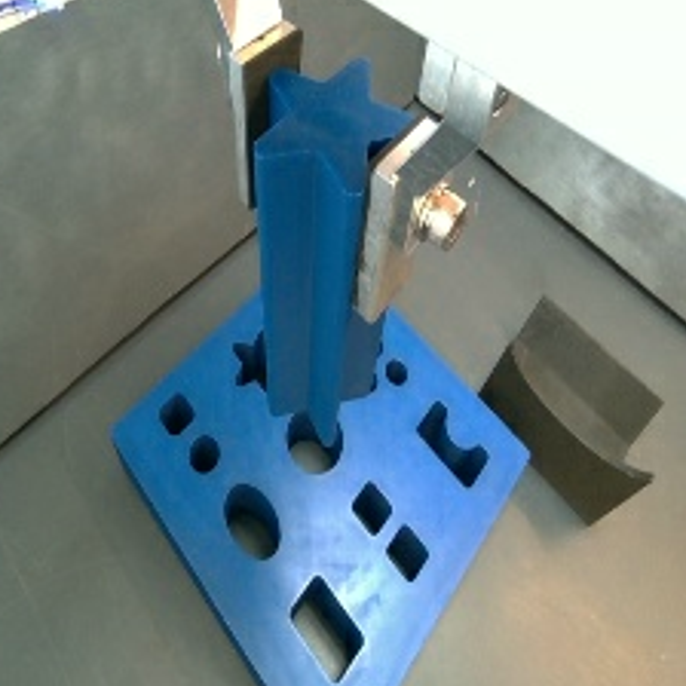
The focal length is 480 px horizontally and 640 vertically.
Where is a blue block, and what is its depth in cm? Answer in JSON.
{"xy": [362, 552], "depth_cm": 32.5}
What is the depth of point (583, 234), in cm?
54.7
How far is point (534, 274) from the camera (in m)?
0.520
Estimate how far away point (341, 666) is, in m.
0.335
